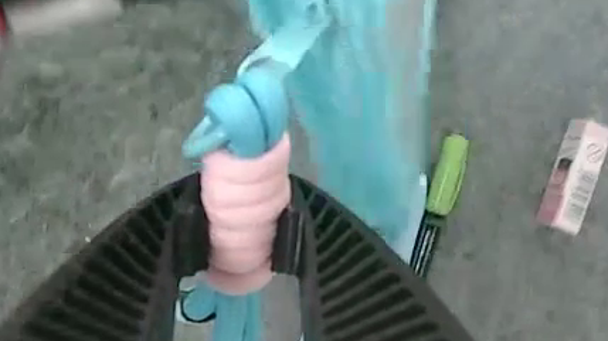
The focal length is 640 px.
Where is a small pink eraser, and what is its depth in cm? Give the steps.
Location: (570, 174)
Edges: (556, 228), (593, 120)
Apparent size = sqrt((593 - 556)^2 + (228 - 120)^2) = 114 px
Real size ≈ 6.4 cm
Depth = focal length * real size / apparent size = 640 * 6.4 / 114 = 35.9 cm
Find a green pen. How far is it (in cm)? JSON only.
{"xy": [442, 174], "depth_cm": 32.5}
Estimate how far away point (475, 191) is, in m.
0.335
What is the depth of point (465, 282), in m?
0.332
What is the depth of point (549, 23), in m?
0.364
